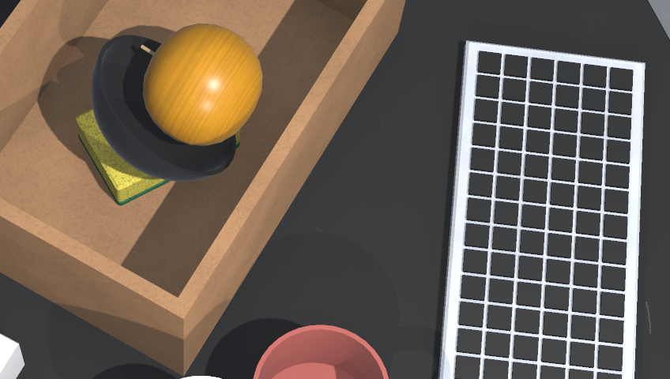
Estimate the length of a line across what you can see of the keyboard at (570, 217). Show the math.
Actual span ≈ 13.1 cm
Opposite edges: (451, 209), (639, 223)
Span in pixels = √((639 - 451)² + (223 - 209)²) = 189 px
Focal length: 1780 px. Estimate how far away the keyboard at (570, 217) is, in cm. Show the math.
Distance from the camera = focal length × actual span / span in pixels = 1780 × 13.1 / 189 = 123.4 cm
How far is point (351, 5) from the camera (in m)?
1.268
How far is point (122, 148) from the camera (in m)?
1.126
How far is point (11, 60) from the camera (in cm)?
115.0
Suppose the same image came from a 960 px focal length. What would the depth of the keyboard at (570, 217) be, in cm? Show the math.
Distance from the camera = focal length × actual span / span in pixels = 960 × 13.1 / 189 = 66.5 cm
